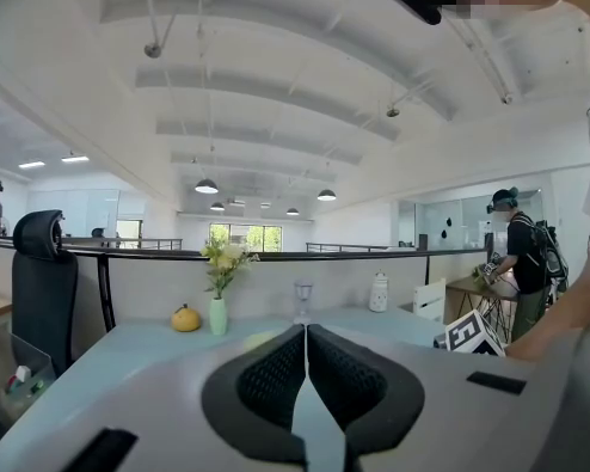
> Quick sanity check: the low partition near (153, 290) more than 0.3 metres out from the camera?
yes
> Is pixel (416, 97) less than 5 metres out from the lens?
yes
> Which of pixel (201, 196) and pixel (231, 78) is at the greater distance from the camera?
pixel (201, 196)
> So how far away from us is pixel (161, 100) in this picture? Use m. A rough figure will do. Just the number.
2.5
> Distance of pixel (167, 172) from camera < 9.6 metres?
yes
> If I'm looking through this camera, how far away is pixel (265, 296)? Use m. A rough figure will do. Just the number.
0.7
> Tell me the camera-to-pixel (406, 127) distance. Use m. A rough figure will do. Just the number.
3.3
